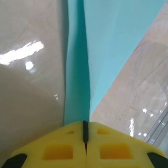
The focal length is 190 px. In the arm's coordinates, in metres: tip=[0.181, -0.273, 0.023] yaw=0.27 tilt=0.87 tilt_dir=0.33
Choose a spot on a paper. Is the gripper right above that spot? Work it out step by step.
Paper: at (116, 15)
Where the gripper would land: (71, 123)
Gap right in the image ≈ 0.035 m
Gap up in the image ≈ 0.051 m
Image right, in the arm's axes = (cos(yaw), sin(yaw)) = (cos(0.27), sin(0.27)) = (0.964, 0.267)
Image up, in the arm's axes = (-sin(yaw), cos(yaw)) = (-0.267, 0.964)
Move = gap right × image right + gap up × image up = 0.035 × (0.964, 0.267) + 0.051 × (-0.267, 0.964) = (0.020, 0.059) m
Target = tip + move = (0.181, -0.273) + (0.020, 0.059) = (0.201, -0.214) m
Length of the move = √(0.020² + 0.059²) = 0.062 m
Lined up (within 0.02 m)? 0.062 ≥ 0.02, so no
